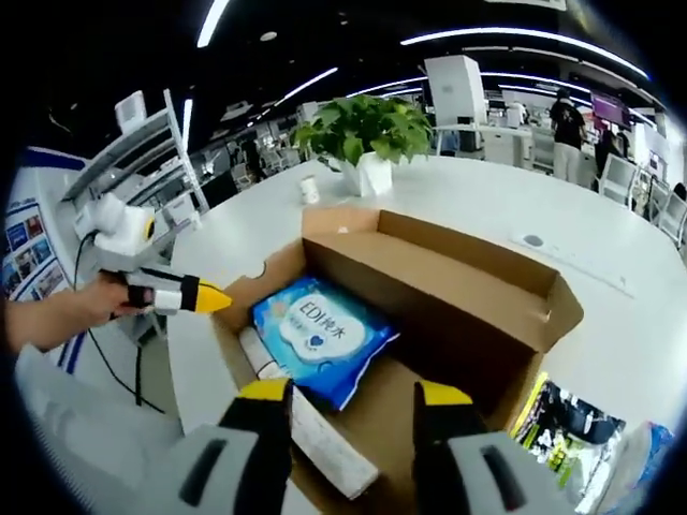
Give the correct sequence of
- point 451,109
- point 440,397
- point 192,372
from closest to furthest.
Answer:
point 440,397 < point 192,372 < point 451,109

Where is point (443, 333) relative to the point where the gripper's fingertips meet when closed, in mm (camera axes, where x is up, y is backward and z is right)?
(9, -42, 62)

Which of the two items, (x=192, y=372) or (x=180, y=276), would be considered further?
(x=192, y=372)

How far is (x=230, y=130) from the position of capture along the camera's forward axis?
4458 millimetres

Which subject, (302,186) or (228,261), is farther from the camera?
(302,186)

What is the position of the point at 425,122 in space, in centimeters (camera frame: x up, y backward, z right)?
(41.2, -48.2, 19.4)

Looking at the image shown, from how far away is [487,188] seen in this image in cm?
52.1

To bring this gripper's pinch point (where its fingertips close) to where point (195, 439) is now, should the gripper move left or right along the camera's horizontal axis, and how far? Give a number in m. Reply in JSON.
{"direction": "left", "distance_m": 0.063}

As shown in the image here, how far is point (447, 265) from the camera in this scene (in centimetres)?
27.0

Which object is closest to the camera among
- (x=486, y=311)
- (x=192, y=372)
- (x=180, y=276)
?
(x=486, y=311)

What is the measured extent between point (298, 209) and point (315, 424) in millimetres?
636

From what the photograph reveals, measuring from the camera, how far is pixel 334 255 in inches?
9.87

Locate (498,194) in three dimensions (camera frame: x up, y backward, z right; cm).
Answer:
(21.5, -47.9, 38.3)

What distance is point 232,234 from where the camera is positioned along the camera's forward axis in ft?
2.218

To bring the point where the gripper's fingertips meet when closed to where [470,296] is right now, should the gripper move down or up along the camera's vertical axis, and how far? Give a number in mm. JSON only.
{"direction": "up", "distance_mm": 38}

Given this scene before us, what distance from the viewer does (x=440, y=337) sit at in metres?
0.175

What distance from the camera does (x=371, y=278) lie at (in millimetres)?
217

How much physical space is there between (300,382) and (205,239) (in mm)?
794

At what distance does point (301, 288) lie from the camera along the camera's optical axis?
11.74 inches

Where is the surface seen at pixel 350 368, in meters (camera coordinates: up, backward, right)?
(-0.082, -0.189, -0.002)

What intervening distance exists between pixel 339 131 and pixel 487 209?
39.9cm

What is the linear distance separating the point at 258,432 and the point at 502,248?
29.9cm

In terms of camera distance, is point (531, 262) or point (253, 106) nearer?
point (531, 262)

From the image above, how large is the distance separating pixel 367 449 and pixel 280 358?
12.7 centimetres

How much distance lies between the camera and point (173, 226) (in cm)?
161.3

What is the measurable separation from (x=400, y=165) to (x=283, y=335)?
85.1cm

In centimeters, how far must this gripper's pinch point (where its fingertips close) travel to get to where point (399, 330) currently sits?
9.0
